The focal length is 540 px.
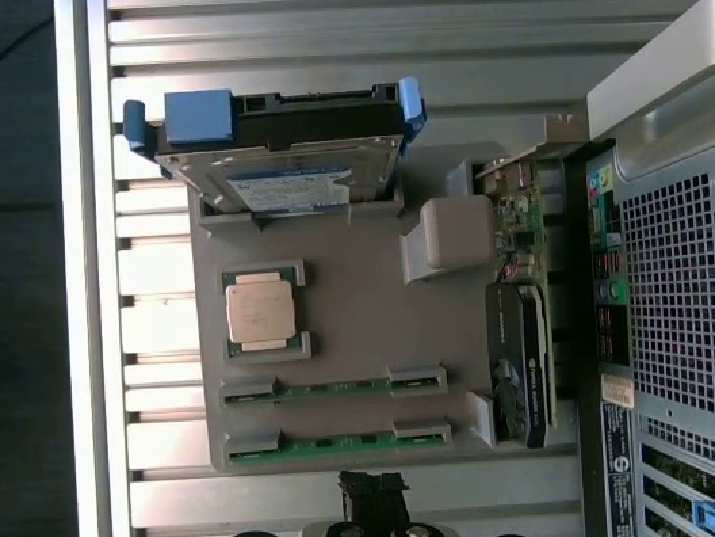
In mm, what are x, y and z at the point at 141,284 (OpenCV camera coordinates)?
(-149, 11, 364)

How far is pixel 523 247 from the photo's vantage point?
303 millimetres

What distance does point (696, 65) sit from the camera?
22.8 cm

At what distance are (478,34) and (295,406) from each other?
0.29 meters

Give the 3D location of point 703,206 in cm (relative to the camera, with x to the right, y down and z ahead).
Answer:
(16.0, -2.8, 25.0)

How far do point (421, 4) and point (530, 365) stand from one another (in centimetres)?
26.2

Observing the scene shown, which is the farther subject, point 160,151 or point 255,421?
point 255,421

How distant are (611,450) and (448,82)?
0.899ft

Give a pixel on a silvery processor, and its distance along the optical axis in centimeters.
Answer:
(262, 309), 34.3 centimeters

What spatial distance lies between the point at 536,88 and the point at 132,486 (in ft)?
1.29

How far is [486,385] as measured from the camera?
1.166 feet

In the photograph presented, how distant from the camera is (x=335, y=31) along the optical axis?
0.38 metres

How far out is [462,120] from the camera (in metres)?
0.38

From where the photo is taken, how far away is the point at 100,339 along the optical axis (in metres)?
0.36

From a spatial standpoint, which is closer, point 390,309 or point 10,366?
point 390,309

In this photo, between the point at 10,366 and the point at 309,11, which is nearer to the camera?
the point at 309,11

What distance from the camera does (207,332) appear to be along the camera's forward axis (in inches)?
14.03

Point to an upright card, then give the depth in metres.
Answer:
(523, 369), 0.289 metres

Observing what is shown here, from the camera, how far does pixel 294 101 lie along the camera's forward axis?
8.60 inches

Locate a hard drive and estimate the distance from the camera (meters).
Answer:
(272, 164), 0.234 meters
